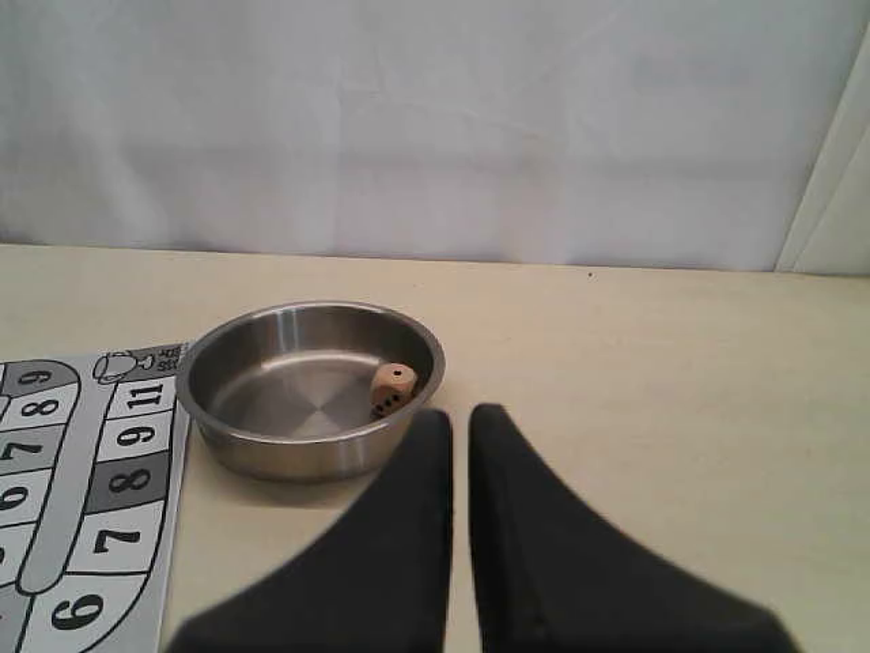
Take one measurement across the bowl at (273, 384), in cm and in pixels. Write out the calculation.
Actual size ≈ 16.3 cm
Edge pixels: (177, 391), (432, 391)
Size in pixels = 432 - 177 = 255 px
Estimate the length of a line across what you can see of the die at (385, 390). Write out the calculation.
Actual size ≈ 3.1 cm
Edge pixels: (370, 390), (412, 390)
Size in pixels = 412 - 370 = 42 px
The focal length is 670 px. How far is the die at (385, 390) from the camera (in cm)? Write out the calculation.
Depth = focal length × actual size / size in pixels = 670 × 3.1 / 42 = 49.5 cm
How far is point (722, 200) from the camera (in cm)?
68.7
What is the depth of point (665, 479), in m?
0.432
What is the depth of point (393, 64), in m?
0.631
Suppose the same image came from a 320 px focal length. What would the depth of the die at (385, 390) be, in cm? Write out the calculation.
Depth = focal length × actual size / size in pixels = 320 × 3.1 / 42 = 23.6 cm
